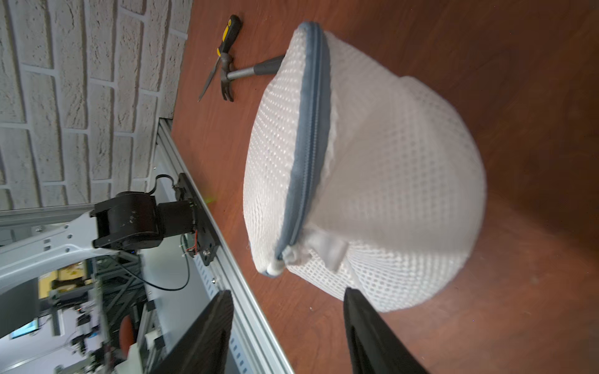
[request] Which has more distance from the camera: the surface at (219,170) or the surface at (471,261)? Answer in JSON.
[reply] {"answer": "surface at (219,170)"}
[request] Where along the depth axis is the surface at (228,107), counting from the camera? (Unit: cm) Answer in JSON.
[reply] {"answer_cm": 33.3}
[request] Is the surface at (98,60) more distant from the camera than 20 centimetres? Answer in JSON.
[reply] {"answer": true}
